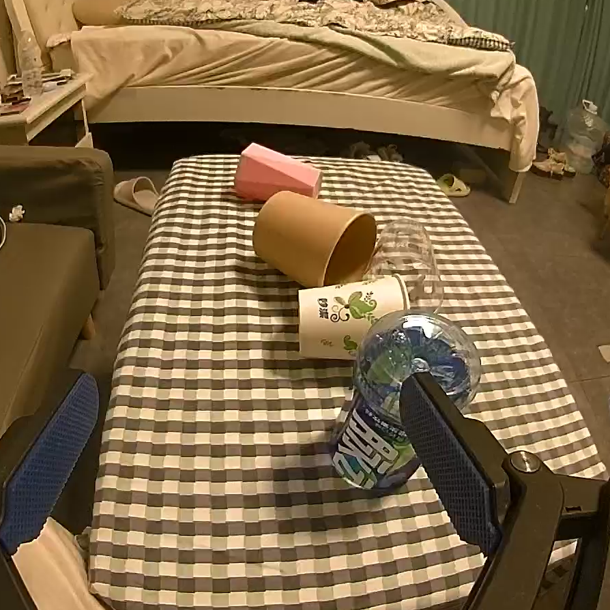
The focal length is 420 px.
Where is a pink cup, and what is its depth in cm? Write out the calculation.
Location: (278, 180)
Opposite edges: (238, 168), (318, 191)
Apparent span = sqrt((318 - 238)**2 + (191 - 168)**2) = 83 px
Actual span ~ 9.9 cm
Depth = focal length * actual span / apparent span = 420 * 9.9 / 83 = 50.1 cm
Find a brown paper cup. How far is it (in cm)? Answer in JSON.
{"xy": [312, 238], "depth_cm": 34.4}
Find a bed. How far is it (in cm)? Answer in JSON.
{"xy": [298, 61], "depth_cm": 134.8}
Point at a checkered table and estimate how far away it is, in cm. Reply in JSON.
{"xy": [264, 531], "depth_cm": 21.8}
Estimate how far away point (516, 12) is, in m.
2.328
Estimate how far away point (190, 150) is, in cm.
178.7
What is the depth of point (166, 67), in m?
1.370
